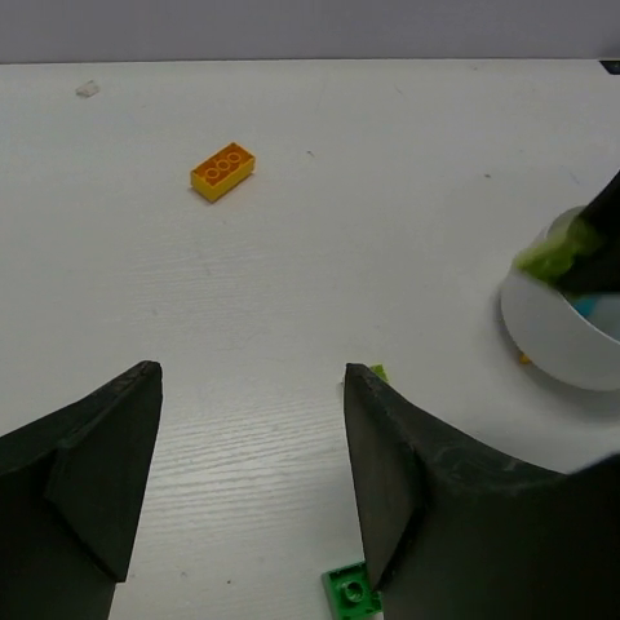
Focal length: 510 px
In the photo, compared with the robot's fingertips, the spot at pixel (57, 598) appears lower.
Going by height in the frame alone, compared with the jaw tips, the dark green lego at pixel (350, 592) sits lower.
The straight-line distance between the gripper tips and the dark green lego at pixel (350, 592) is 26.0 centimetres.
